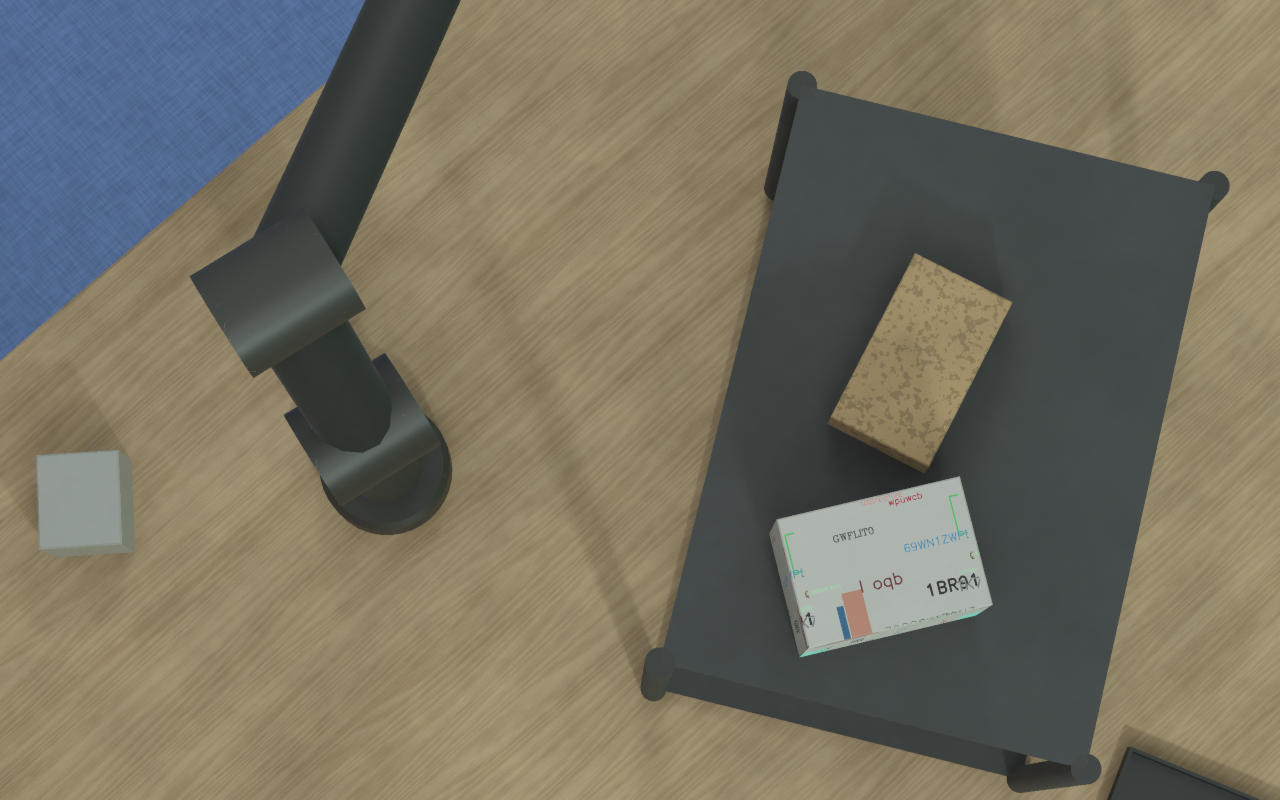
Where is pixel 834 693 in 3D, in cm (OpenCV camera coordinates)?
(10.8, 16.3, 153.7)

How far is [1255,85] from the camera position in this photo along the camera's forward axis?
6.090ft

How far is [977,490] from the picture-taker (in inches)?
61.23

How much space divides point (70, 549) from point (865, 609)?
0.562 m

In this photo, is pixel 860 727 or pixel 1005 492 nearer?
pixel 1005 492

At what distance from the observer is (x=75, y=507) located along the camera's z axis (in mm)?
1754

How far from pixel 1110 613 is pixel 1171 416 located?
30.8 centimetres

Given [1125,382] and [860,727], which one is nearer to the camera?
[1125,382]

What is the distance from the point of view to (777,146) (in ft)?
5.620

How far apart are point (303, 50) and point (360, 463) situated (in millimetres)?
1122

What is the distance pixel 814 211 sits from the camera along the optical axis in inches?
62.20

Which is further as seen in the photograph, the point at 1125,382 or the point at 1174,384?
the point at 1174,384

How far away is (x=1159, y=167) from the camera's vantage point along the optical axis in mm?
1847

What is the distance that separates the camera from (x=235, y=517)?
1.804 meters

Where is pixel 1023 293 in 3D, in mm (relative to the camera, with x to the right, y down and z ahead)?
(218, -61, 1573)

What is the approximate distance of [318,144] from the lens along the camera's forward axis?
1.477 m

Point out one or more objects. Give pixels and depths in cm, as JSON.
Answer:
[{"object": "block", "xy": [85, 503], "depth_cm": 175.4}]

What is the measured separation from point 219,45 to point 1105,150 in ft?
3.546
